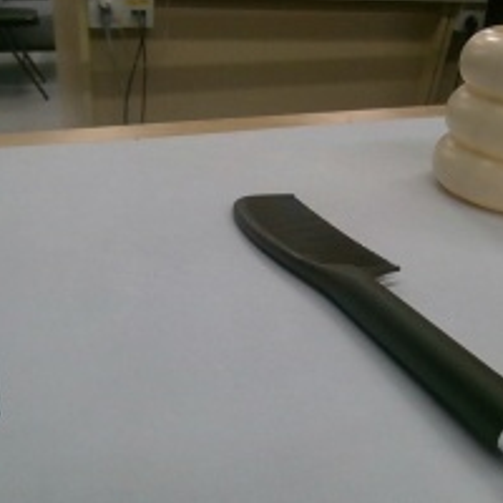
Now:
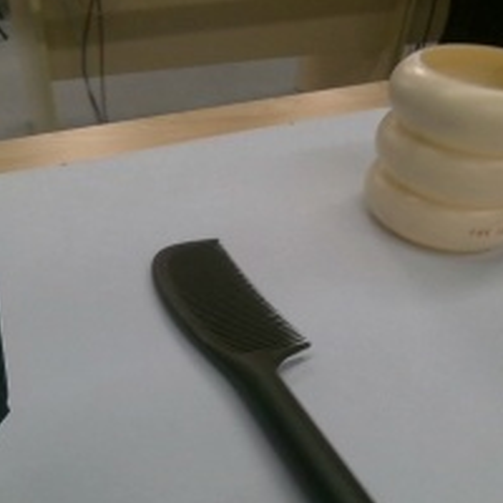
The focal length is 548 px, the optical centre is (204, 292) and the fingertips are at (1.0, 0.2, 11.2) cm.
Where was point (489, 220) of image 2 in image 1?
out of view
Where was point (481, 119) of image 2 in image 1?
out of view
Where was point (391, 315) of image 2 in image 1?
[475, 258]
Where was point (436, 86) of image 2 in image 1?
out of view
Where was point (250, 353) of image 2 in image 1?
[341, 265]
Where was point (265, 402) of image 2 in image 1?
[362, 299]
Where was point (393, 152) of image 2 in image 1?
[466, 119]
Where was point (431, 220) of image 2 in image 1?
out of view
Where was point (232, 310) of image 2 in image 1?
[317, 240]
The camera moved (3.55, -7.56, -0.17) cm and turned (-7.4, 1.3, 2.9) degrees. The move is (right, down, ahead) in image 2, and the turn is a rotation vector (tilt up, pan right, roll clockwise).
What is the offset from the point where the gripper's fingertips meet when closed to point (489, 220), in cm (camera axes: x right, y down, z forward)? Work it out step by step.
Same point in image 1: out of view, so can't triangulate
Estimated depth: about 31.4 cm
Right of the camera: about 16.5 cm
Down from the camera: about -4.2 cm
Offset = (right, down, depth) - fingertips = (16.5, -4.2, 31.4) - (1.0, 0.2, 11.2) = (15.5, -4.4, 20.2) cm
Between the fingers? no
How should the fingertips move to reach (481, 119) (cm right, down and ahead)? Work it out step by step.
Same point in image 1: out of view, so can't triangulate
Estimated depth: about 27.9 cm
Right of the camera: about 14.3 cm
Down from the camera: about -8.9 cm
Offset = (right, down, depth) - fingertips = (14.3, -8.9, 27.9) - (1.0, 0.2, 11.2) = (13.3, -9.1, 16.7) cm
Between the fingers? no
